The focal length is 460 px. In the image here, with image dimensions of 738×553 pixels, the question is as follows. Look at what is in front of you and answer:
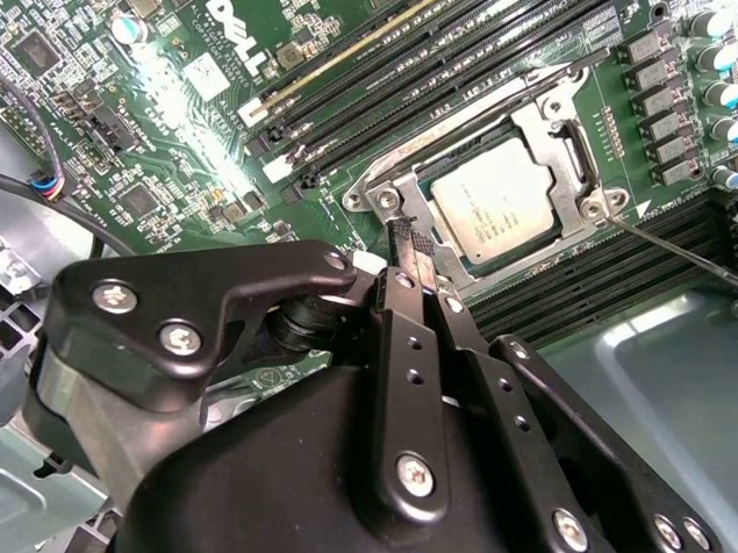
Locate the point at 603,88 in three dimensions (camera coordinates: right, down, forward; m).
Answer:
(0.087, -0.069, 0.168)

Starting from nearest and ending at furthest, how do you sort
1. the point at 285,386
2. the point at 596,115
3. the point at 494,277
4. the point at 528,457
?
the point at 528,457 → the point at 596,115 → the point at 494,277 → the point at 285,386

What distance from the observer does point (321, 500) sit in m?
0.07

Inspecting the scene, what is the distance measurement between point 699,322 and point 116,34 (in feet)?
0.85

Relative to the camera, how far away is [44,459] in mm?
137

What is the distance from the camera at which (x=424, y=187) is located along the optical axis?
17.9cm

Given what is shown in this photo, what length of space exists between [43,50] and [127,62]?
0.03 metres

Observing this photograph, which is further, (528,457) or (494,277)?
(494,277)

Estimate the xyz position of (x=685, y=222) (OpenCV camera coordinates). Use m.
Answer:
(0.134, -0.023, 0.193)

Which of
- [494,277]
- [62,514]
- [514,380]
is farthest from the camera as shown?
[494,277]

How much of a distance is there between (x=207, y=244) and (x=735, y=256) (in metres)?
0.22

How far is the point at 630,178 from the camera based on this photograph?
0.18m

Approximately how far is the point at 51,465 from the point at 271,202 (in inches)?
4.50

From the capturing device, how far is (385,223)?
0.612 ft

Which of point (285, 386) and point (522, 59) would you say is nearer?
point (522, 59)

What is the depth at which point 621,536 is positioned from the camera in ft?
0.26

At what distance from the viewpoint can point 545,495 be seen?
0.231ft

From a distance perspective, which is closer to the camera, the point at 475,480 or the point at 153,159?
the point at 475,480

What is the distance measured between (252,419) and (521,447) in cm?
4.5

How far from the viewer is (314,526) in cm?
6.1

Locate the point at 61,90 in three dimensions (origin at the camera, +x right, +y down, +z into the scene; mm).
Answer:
(-110, -67, 162)

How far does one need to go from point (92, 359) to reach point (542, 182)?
0.16 metres

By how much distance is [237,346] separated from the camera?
0.10 m
